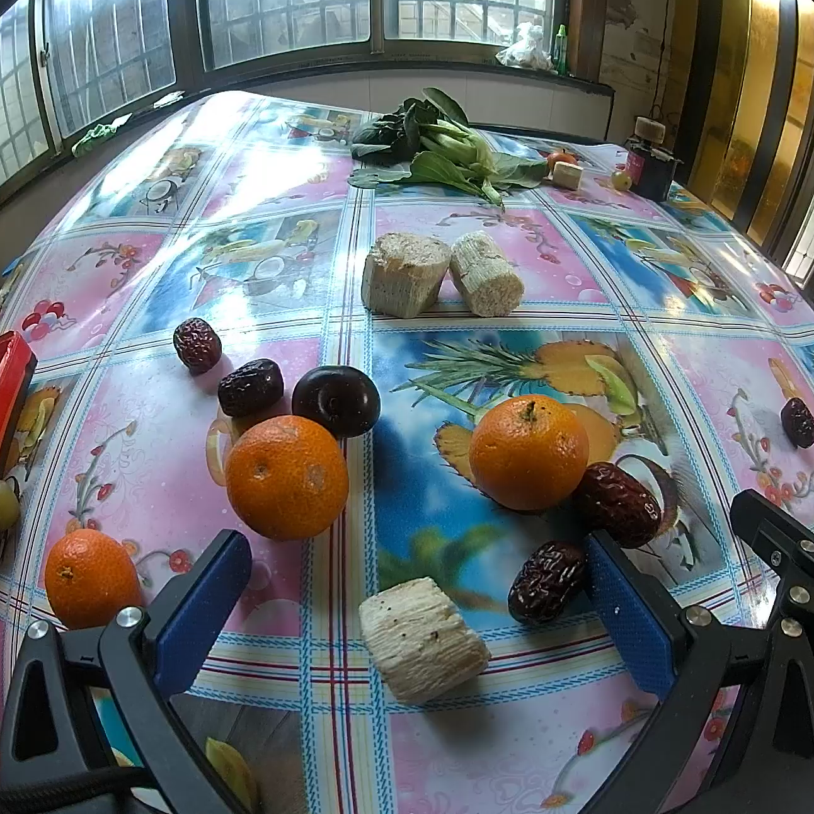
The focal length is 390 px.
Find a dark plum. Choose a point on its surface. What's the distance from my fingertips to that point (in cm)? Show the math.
Where the fingertips would meet: at (413, 521), depth: about 13.1 cm
Dark plum: at (336, 397), depth: about 12.1 cm
Ahead = object depth - fingertip depth = 12.1 - 13.1 = -1.0 cm
Right of the fingertips: about -2.5 cm
Down from the fingertips: about -4.2 cm
Total distance = sqrt(ahead^2 + right^2 + down^2) = sqrt((-1.0)^2 + (-2.5)^2 + (-4.2)^2) = 5.0 cm
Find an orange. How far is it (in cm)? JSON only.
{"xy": [286, 474], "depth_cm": 9.6}
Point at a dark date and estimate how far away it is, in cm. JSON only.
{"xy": [552, 573], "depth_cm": 9.4}
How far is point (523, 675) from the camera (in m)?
0.091
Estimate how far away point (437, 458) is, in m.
0.134
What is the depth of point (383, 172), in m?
0.305
